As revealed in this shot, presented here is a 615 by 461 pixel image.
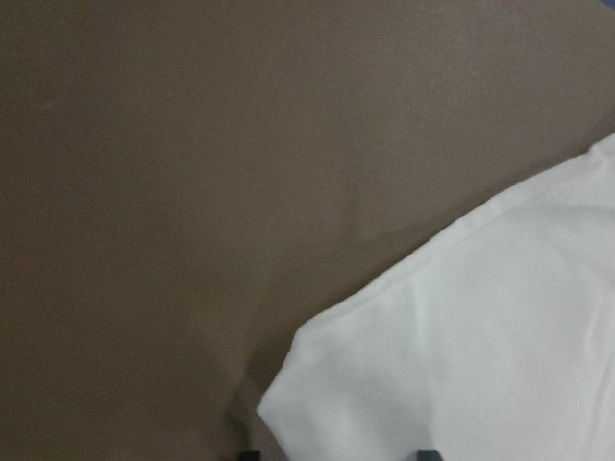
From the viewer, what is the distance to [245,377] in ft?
0.500

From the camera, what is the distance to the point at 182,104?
152mm

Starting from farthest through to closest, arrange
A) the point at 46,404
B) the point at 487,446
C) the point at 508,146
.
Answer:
the point at 508,146, the point at 487,446, the point at 46,404

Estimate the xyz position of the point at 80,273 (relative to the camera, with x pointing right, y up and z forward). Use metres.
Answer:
(-0.073, -0.013, 0.142)

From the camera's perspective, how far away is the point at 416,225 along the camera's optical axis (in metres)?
0.170

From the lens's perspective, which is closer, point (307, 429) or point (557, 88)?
point (307, 429)

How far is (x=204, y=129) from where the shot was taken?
153mm

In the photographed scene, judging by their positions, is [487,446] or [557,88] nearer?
[487,446]

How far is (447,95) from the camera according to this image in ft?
0.573

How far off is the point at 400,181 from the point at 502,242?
0.158ft

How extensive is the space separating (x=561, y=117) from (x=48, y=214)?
0.199 m

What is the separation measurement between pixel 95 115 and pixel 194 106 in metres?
0.032

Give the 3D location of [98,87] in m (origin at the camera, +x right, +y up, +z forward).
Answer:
(-0.069, 0.048, 0.146)

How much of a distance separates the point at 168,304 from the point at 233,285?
2.2 cm

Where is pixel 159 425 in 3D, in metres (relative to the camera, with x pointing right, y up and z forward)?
(-0.049, -0.063, 0.146)

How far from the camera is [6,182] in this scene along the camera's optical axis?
138mm

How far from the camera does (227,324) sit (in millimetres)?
152

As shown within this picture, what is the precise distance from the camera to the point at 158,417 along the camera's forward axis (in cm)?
14.6

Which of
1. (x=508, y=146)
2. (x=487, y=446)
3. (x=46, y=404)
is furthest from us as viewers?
(x=508, y=146)

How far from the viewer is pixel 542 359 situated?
169 millimetres

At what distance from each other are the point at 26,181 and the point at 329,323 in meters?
0.106

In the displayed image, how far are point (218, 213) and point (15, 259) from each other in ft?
0.209

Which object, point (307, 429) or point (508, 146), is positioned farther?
point (508, 146)
